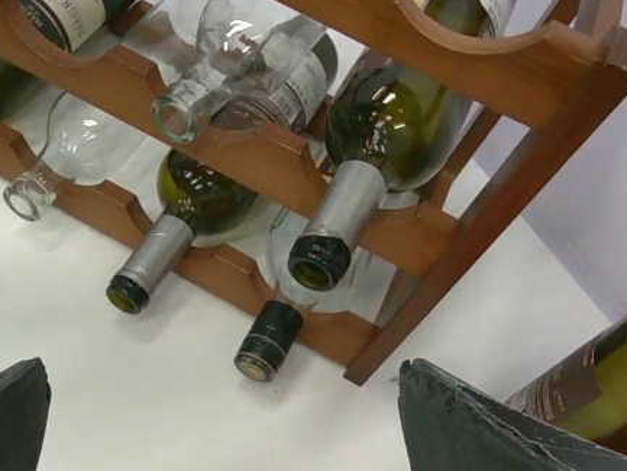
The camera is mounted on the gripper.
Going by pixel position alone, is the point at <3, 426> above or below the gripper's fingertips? Below
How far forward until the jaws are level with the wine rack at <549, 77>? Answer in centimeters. 14.4 centimeters
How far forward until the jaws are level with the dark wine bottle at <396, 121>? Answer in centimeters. 20.5 centimeters
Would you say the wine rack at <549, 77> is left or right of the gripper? Right
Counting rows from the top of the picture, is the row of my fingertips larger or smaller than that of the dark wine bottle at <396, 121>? Larger
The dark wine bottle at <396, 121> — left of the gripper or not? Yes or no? No
